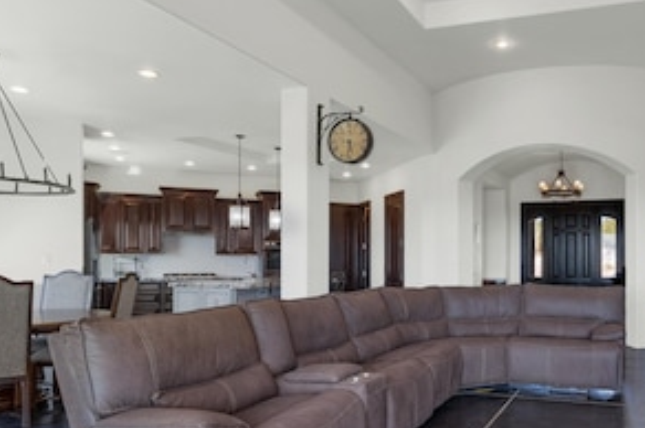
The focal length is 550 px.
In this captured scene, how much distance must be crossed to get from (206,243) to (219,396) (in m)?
8.17

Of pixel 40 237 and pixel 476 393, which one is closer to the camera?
pixel 476 393

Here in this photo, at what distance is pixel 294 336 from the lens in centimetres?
365

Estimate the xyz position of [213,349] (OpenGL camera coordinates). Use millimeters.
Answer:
(-500, -705, -2997)

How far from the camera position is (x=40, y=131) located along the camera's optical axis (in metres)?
7.29

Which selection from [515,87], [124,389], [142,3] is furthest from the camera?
[515,87]

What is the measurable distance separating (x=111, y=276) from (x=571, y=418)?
875 centimetres

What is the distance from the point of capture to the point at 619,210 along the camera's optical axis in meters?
8.82

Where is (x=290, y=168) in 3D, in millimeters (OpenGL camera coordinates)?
(-199, 383, -5257)

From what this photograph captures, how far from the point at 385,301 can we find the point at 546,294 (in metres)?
1.61

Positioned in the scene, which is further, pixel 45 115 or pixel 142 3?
pixel 45 115

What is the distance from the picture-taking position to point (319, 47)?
214 inches

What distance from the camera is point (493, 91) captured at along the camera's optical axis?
285 inches

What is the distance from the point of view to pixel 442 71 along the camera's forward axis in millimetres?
7106

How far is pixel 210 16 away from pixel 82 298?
3.05 metres

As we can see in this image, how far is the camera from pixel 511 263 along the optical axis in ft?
31.9

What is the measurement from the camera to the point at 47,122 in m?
7.30

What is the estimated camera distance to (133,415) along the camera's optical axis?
7.81 ft

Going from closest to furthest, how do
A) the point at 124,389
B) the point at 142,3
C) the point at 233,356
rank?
1. the point at 124,389
2. the point at 233,356
3. the point at 142,3

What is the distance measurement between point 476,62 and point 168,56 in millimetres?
3641

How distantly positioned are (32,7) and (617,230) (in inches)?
334

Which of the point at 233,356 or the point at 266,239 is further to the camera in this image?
the point at 266,239

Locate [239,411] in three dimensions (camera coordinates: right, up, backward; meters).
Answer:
(-0.36, -0.99, -2.87)
